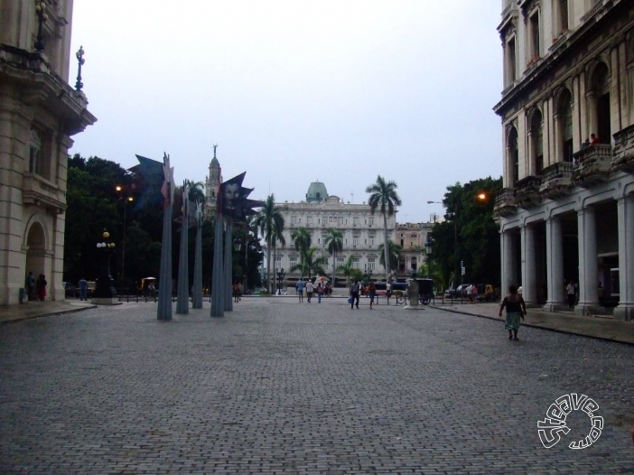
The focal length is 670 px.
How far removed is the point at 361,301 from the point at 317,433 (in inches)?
1955

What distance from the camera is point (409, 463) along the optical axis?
5598 mm

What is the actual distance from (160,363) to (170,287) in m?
12.9

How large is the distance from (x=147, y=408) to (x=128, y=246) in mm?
57686

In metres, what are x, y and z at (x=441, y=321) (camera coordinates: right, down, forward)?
(4.86, 3.27, 26.19)

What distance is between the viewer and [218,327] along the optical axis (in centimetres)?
2062

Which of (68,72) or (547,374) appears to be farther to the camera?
(68,72)

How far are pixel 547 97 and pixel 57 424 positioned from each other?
98.5 ft

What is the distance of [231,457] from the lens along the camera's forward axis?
18.8ft

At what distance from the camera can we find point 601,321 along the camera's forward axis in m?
24.5

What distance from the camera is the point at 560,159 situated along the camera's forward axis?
1223 inches

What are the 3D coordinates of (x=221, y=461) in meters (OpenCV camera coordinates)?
(-0.80, 1.88, 5.60)

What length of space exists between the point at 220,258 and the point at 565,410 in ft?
73.2

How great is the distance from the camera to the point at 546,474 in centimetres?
530

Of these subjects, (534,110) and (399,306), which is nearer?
(534,110)

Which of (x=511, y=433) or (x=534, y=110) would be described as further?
(x=534, y=110)

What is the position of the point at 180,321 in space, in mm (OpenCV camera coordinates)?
(-4723, 2915, 23078)

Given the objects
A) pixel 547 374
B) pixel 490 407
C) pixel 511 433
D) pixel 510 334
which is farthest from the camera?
pixel 510 334

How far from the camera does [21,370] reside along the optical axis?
1049 cm

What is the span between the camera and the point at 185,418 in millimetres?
7215

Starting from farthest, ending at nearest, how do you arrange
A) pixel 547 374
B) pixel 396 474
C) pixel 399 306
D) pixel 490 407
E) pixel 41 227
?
pixel 399 306 > pixel 41 227 > pixel 547 374 > pixel 490 407 > pixel 396 474

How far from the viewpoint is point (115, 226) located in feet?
200

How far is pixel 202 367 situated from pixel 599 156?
64.6ft
